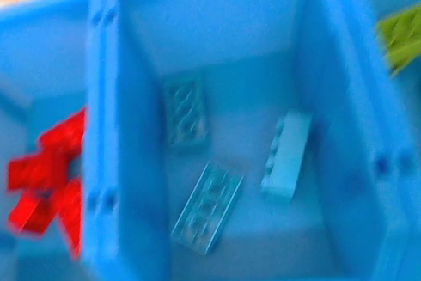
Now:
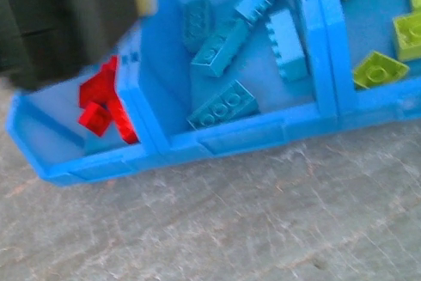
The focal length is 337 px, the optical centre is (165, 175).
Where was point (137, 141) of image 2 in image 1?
hidden
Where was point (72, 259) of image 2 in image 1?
out of view
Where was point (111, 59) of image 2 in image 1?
[54, 130]
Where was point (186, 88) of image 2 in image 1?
[162, 194]
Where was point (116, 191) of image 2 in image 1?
out of view
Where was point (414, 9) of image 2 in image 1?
out of view
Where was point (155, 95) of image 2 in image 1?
[137, 246]
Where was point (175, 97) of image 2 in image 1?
[154, 220]
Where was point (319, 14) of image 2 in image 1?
[402, 206]
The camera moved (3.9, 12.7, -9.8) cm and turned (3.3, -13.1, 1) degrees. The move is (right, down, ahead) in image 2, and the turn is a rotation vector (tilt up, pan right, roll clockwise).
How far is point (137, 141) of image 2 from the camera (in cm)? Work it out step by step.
Match in image 1: hidden, so can't triangulate
Depth by eye ≈ 39.8 cm
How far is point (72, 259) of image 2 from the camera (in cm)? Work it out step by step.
Match in image 1: out of view, so can't triangulate
Depth by eye ≈ 38.8 cm
